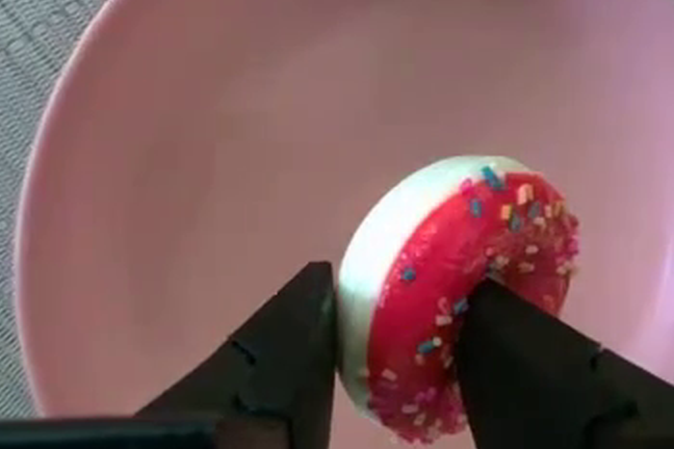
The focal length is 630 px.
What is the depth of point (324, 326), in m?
0.08
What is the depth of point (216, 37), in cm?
16.0
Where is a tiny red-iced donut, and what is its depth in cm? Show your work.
Pixel: (420, 280)
Endpoints: (355, 396), (535, 172)
Apparent span = sqrt((535 - 355)^2 + (396 - 172)^2) = 287 px
Actual span ≈ 4.4 cm
Distance = focal length * actual span / apparent span = 630 * 4.4 / 287 = 9.7 cm
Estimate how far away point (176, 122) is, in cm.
16.2
